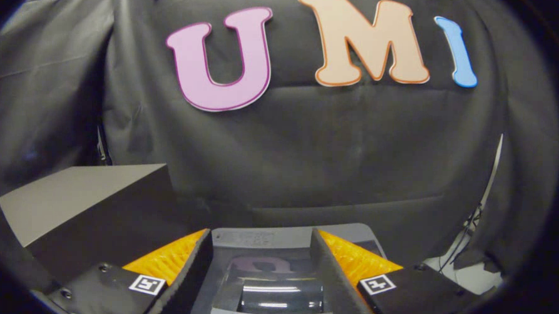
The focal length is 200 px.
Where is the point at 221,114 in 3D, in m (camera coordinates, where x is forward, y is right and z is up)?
(0.496, -0.145, 0.123)

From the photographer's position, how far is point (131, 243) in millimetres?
201

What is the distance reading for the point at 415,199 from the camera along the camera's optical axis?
53.0 centimetres

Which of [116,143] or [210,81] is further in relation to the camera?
[116,143]

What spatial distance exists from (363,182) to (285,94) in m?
0.333

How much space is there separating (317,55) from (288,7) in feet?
0.560

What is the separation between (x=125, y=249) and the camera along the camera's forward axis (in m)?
0.183

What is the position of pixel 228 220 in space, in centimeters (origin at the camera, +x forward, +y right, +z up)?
(60.9, -15.8, -23.2)

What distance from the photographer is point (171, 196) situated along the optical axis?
33.3cm

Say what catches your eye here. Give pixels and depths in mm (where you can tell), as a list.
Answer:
- grey box-like block (81, 215)
- washing machine (268, 308)
- black cloth wall (300, 158): 514 mm

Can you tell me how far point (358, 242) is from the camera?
36.1 centimetres

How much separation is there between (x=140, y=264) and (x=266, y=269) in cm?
30.0

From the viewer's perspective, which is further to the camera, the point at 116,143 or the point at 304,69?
the point at 116,143

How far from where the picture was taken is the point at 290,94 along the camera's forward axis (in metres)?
0.459

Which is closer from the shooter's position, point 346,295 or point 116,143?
point 346,295

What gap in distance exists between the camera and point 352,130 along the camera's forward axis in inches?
18.77

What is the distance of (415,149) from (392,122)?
0.121 m

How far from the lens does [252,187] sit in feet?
1.823
